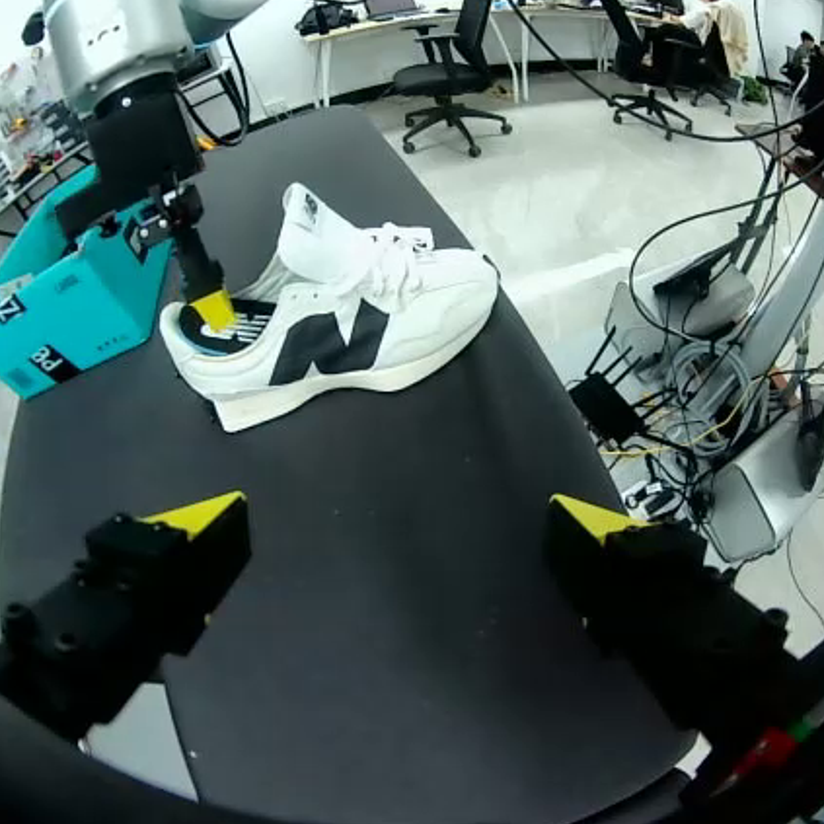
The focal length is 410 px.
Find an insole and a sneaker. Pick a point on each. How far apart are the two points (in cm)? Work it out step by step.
Insole: at (254, 314), depth ≈ 32.6 cm
Sneaker: at (353, 308), depth ≈ 31.5 cm
Offset in the image plane ≈ 8.4 cm
Depth offset = 32.6 - 31.5 = 1.1 cm
Total distance = √(offset in the image plane² + depth offset²) = √(8.4² + 1.1²) = 8.5 cm
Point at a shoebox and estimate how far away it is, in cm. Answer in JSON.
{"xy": [55, 314], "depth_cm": 36.8}
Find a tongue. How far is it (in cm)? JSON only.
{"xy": [318, 242], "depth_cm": 28.1}
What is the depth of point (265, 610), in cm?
25.7
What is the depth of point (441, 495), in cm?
29.3
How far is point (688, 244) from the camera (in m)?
1.415
